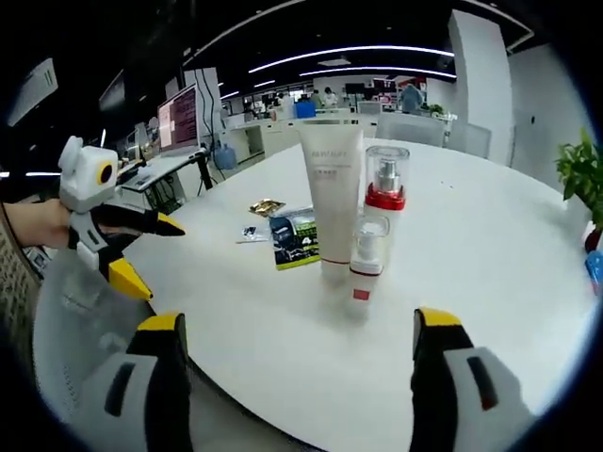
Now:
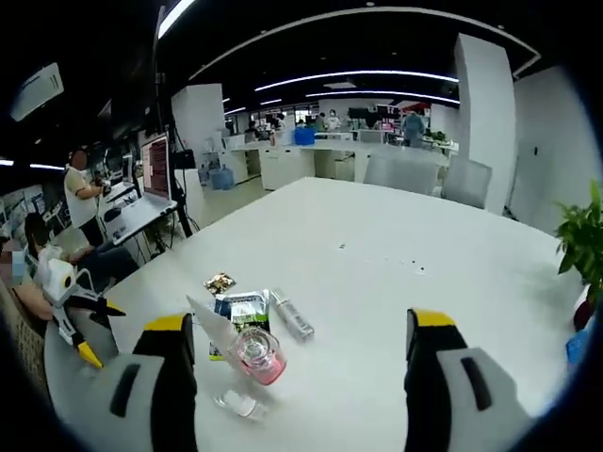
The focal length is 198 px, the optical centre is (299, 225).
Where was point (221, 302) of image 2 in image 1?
[276, 219]
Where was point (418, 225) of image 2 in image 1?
[436, 163]
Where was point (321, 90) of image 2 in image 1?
[316, 69]
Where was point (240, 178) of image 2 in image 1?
[242, 157]
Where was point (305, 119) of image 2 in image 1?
[301, 97]
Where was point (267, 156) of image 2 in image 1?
[269, 131]
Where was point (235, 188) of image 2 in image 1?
[238, 167]
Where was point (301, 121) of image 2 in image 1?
[298, 98]
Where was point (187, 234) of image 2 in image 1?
[210, 187]
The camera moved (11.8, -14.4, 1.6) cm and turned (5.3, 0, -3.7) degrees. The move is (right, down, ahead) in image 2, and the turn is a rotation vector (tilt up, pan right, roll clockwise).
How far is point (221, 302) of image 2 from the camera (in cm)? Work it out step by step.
Same point in image 1: (276, 219)
Lens distortion: too large to triangulate
Depth ≈ 37.7 cm
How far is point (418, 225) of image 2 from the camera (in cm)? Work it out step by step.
Same point in image 1: (436, 163)
Lens distortion: too large to triangulate
Depth ≈ 58.9 cm
